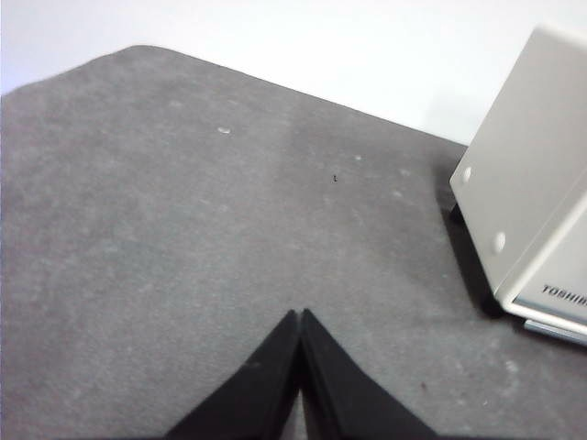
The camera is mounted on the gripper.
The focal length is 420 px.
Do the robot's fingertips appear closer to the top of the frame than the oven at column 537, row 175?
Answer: No.
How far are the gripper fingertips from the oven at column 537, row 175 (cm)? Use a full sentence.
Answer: The gap from the gripper tips to the oven at column 537, row 175 is around 26.7 cm.
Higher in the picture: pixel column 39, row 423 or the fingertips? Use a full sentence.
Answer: In the picture, the fingertips appear higher than pixel column 39, row 423.
